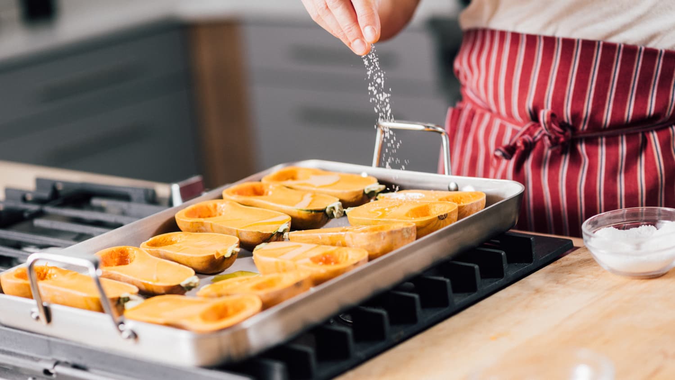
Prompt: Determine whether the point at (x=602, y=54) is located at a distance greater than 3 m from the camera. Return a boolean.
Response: False

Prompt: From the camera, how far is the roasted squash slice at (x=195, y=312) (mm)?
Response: 1083 mm.

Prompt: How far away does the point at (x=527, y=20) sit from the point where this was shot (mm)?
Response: 1500 mm.

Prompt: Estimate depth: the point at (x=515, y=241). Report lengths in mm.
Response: 1258 mm.

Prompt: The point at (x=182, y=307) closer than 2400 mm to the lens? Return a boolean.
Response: True

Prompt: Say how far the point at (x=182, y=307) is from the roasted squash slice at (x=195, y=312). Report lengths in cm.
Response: 2.0 cm.

